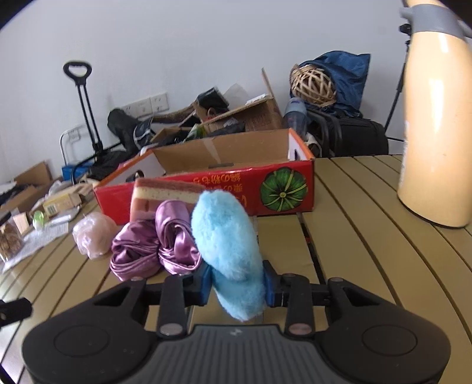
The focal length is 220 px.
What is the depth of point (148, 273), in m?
0.213
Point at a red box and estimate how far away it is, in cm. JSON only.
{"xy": [268, 168], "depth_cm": 25.4}
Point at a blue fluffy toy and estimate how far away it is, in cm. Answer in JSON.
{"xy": [221, 226], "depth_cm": 11.1}
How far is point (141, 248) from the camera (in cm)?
20.5
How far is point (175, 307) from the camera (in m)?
0.069
